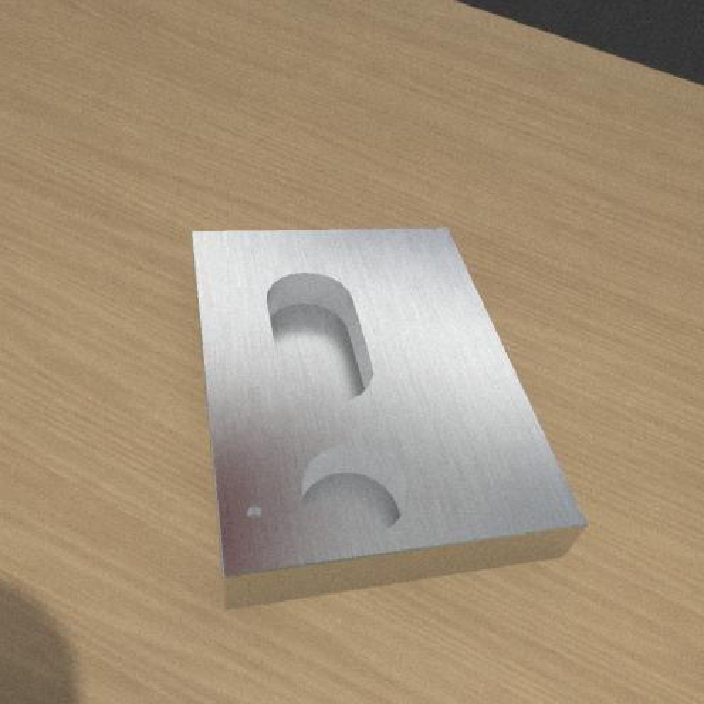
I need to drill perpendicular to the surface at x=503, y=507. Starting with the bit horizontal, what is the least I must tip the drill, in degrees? Approx. 90°
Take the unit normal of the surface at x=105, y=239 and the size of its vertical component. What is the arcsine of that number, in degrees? Approx. 90°
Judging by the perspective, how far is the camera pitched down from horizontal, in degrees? Approx. 45°
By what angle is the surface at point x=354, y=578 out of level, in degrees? Approx. 90°
